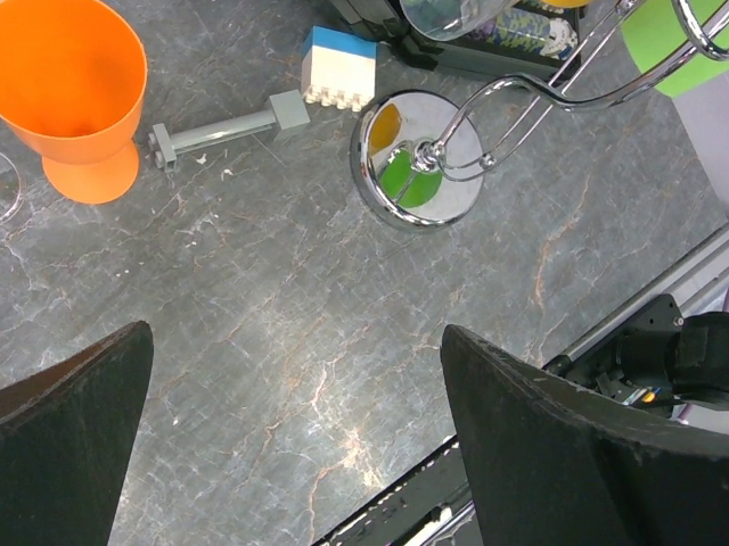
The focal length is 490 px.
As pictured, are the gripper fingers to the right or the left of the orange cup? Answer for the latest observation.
Right.
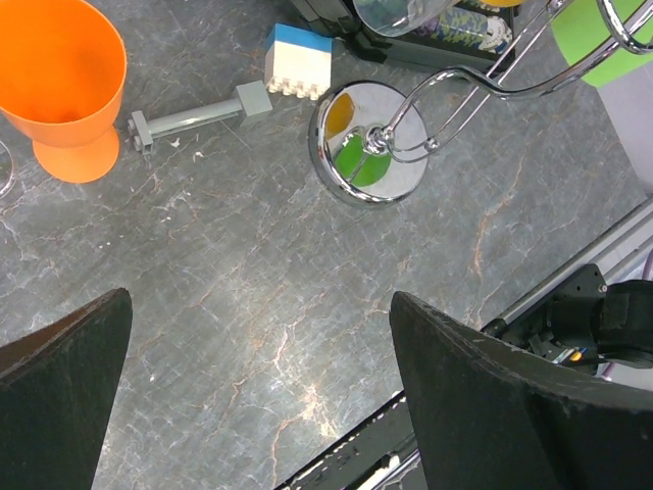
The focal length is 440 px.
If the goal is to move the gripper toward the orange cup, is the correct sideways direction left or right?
Left.
